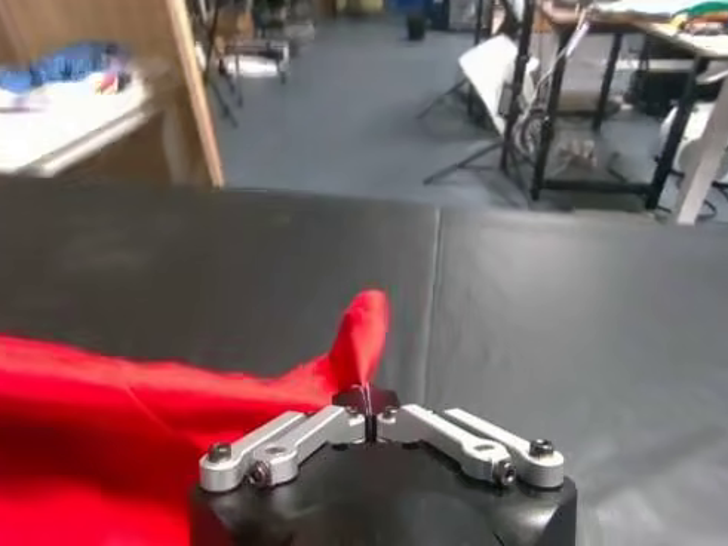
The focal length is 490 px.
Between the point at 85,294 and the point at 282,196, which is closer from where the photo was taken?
the point at 85,294

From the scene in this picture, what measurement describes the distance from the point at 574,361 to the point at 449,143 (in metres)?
2.673

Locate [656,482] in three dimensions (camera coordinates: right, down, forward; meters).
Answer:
(0.166, 0.119, 0.281)

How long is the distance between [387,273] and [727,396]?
262 millimetres

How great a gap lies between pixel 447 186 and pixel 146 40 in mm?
1478

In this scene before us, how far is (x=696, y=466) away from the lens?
0.289 meters

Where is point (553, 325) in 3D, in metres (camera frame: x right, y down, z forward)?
(0.148, 0.041, 0.389)

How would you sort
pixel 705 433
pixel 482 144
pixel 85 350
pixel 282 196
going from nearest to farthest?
pixel 705 433
pixel 85 350
pixel 282 196
pixel 482 144

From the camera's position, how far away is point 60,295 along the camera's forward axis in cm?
42.8

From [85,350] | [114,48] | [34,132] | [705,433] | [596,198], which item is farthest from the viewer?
[596,198]

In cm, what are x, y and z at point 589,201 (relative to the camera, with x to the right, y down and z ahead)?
(100.6, -32.1, 223.6)

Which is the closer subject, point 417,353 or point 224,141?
point 417,353

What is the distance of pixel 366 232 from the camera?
0.509 m

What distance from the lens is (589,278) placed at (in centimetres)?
44.0

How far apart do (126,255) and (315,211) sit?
20.2 cm

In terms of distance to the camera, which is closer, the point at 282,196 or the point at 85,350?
the point at 85,350

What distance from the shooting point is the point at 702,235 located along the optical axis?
493 millimetres

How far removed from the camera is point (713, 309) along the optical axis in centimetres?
40.1

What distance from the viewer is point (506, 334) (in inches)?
15.05

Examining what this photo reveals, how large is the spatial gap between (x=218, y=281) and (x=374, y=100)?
11.255ft

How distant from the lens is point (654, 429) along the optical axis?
310mm

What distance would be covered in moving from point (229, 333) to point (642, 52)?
3874mm

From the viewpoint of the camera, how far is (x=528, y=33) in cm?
200.1
